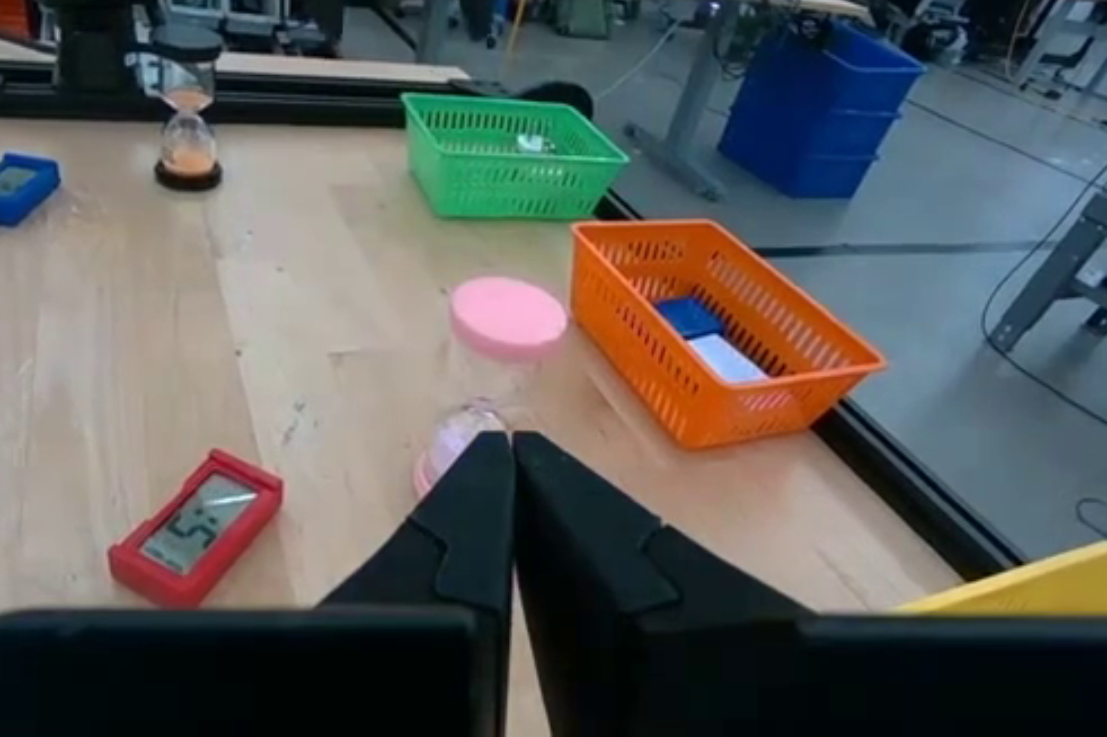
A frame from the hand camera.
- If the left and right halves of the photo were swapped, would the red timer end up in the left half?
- No.
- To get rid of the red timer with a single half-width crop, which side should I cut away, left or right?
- Left.
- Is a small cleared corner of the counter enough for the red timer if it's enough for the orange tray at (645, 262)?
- Yes.
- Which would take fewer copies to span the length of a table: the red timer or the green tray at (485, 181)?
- The green tray.
